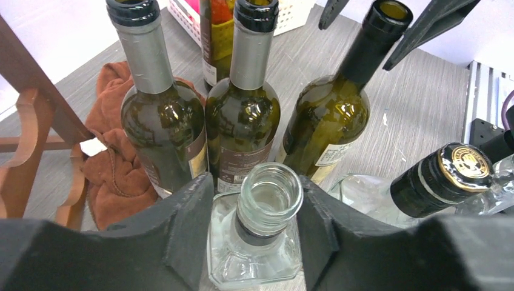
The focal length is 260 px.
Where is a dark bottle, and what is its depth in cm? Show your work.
Position in the image: (241, 106)
Edges: (208, 96), (276, 96)
Apparent span = 276 - 208 = 68 px
Actual span ≈ 6.3 cm
Depth = focal length × actual span / apparent span = 260 × 6.3 / 68 = 24.1 cm
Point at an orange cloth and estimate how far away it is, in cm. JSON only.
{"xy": [122, 194], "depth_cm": 34.9}
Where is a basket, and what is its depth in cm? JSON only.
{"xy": [190, 17], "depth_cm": 50.6}
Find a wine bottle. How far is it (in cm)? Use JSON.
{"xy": [163, 119], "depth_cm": 21.5}
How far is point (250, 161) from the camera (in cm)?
27.5
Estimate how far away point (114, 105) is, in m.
0.39
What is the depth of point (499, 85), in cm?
61.5
